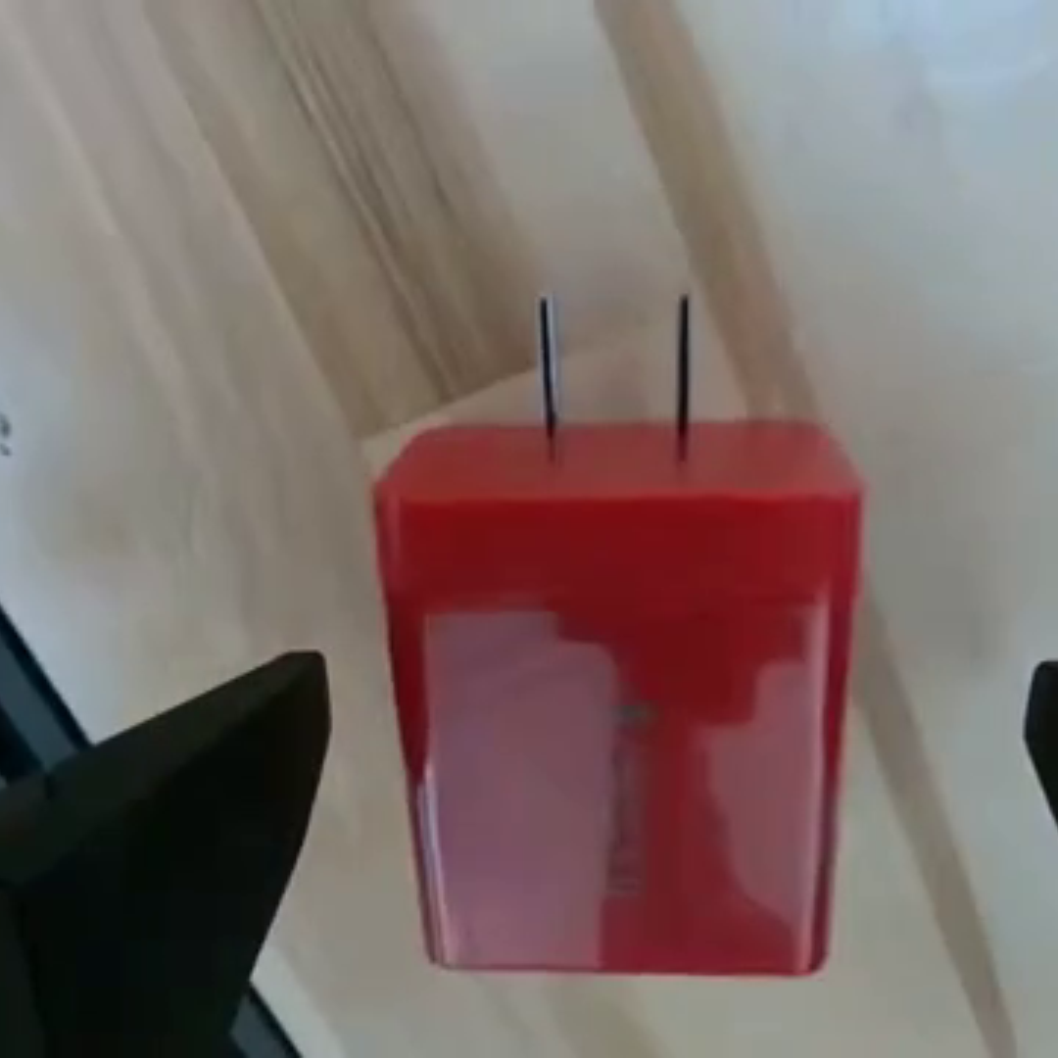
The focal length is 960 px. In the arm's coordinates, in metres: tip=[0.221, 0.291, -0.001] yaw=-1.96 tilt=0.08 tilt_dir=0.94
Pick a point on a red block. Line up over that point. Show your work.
Red block: pixel (621, 697)
Going straight down, the gripper lands at: (686, 695)
Offset right in the image ~ -0.007 m
Offset up in the image ~ 0.011 m
Image right, in the arm's axes = (cos(yaw), sin(yaw)) = (cos(-1.96), sin(-1.96)) = (-0.379, -0.925)
Image up, in the arm's axes = (-sin(yaw), cos(yaw)) = (0.925, -0.379)
Move = offset right * image right + offset up * image up = -0.007 * (-0.379, -0.925) + 0.011 * (0.925, -0.379) = (0.013, 0.002) m
Goal = tip + move = (0.221, 0.291) + (0.013, 0.002) = (0.234, 0.293) m
Length of the move = sqrt(0.013**2 + 0.002**2) = 0.013 m
Already lined up (within 0.02 m)? 0.013 < 0.02, so yes
